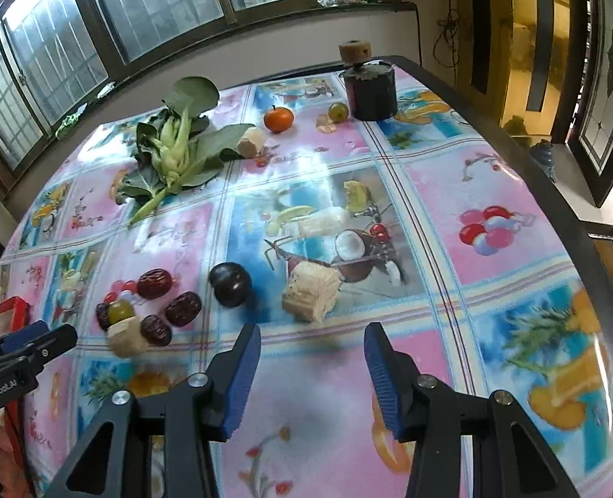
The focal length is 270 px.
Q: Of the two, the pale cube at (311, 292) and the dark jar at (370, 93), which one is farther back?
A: the dark jar
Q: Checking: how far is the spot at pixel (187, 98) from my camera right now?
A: 29.3cm
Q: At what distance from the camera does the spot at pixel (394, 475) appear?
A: 8.4cm
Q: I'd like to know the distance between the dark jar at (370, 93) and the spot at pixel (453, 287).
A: 20.3cm
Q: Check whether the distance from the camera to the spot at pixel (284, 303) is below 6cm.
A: no
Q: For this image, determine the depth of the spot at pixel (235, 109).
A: 34.1cm
